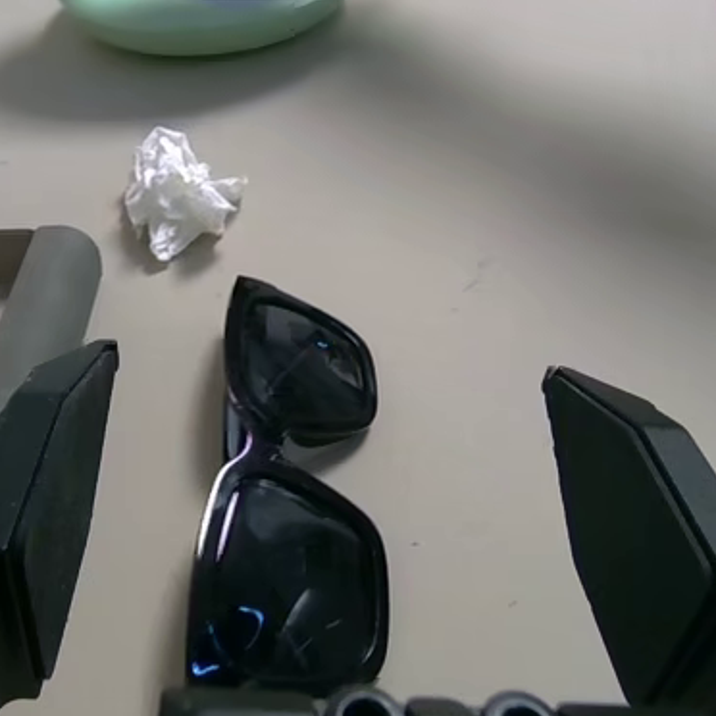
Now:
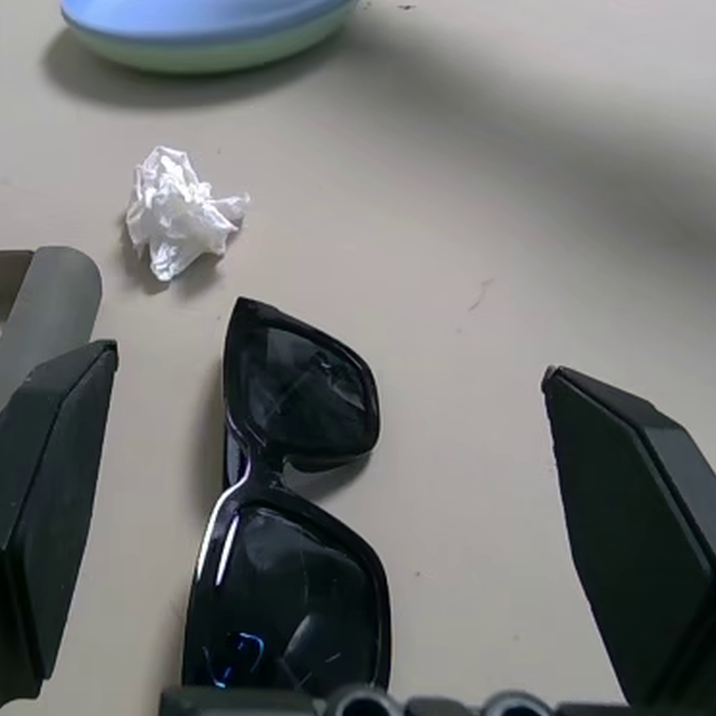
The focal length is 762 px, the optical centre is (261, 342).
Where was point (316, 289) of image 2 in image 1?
[314, 269]
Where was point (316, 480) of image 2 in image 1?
[315, 453]
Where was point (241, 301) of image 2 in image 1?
[240, 279]
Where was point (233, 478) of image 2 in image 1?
[234, 451]
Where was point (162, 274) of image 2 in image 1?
[161, 254]
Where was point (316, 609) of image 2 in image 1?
[315, 582]
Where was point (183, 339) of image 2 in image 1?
[183, 318]
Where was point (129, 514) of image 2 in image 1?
[131, 489]
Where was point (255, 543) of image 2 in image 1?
[256, 515]
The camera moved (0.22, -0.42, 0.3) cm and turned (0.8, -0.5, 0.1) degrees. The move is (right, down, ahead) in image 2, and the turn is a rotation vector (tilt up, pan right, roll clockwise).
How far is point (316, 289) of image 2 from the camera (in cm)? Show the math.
Same point in image 1: (314, 269)
Lens distortion: small
Corrected for the turn = (314, 269) rotated by (-0.8, 0.5, -0.1) degrees = (320, 280)
Shift in y = 280 - 289 = -9 px, too small to triangulate
Estimated depth ≈ 30.9 cm
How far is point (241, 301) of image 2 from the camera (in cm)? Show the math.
Same point in image 1: (240, 279)
Lens distortion: small
Corrected for the turn = (240, 279) rotated by (-0.8, 0.5, -0.1) degrees = (247, 290)
Shift in y = 290 - 301 = -11 px
Pixels from centre = 290 - 342 = -52 px
Depth = (focal length * move down - pixels from centre * move ahead) / shift = (762 * (-0.42) - (-52) * 0.3) / (-11) = (-320.04 - (-15.6)) / (-11) = -304.44 / (-11) = 27.7 cm
